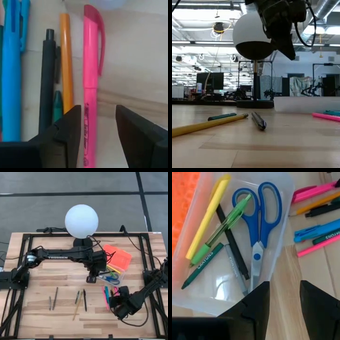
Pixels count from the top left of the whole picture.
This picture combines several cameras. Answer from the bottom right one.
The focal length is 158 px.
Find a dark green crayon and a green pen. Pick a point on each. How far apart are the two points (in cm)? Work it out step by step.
Dark green crayon: at (202, 264), depth ≈ 23.1 cm
Green pen: at (224, 222), depth ≈ 22.9 cm
Gap in the image plane ≈ 6.9 cm
Depth gap = 23.1 − 22.9 = 0.2 cm
Straight-line distance = √(gap in the image plane² + depth gap²) = √(6.9² + 0.2²) = 6.9 cm
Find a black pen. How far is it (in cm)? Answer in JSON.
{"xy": [234, 252], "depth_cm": 23.6}
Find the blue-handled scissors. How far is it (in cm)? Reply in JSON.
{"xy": [258, 220], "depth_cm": 24.2}
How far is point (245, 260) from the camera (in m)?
0.24
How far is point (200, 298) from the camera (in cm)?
23.6
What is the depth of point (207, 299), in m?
0.24
